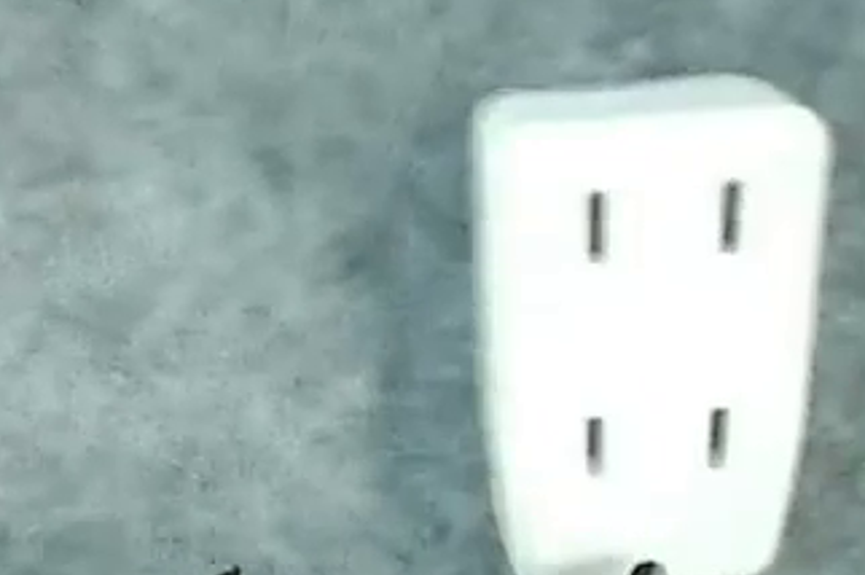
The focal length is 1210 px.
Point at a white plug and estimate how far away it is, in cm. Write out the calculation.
Position in the image: (651, 218)
Opposite edges: (480, 350), (813, 343)
Size in the image = sqrt((813 - 480)^2 + (350 - 343)^2) = 333 px
Real size: about 3.3 cm
Depth = focal length * real size / size in the image = 1210 * 3.3 / 333 = 12.0 cm
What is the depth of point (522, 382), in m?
0.123
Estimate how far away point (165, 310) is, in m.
0.131
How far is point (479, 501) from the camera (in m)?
0.141
